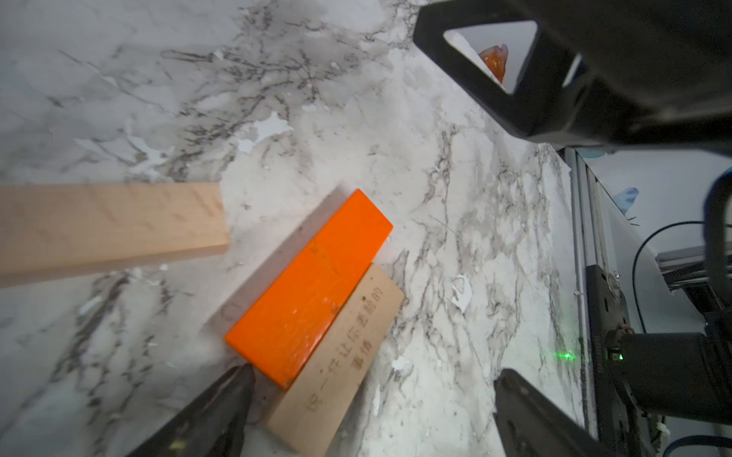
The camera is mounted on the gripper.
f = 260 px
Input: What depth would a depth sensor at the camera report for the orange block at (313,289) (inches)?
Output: 4.4
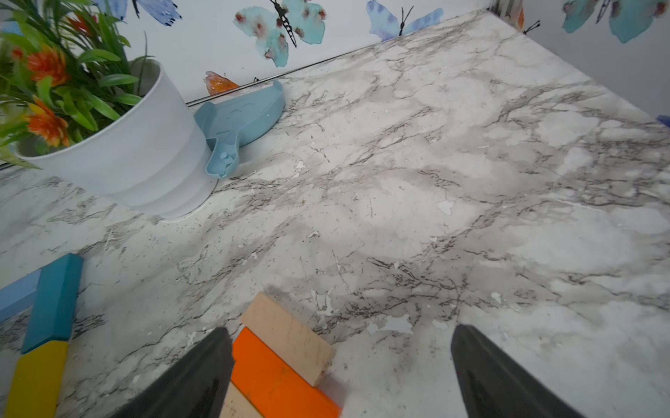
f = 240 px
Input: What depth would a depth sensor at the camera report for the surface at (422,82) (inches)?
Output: 12.6
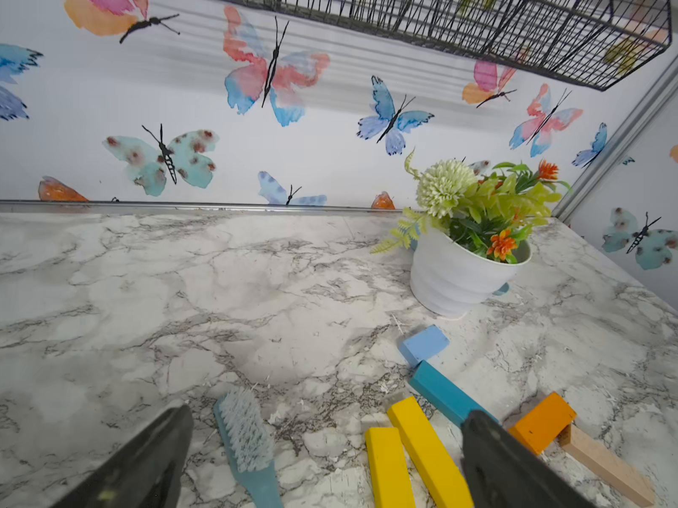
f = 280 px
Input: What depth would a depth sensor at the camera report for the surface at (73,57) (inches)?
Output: 11.9
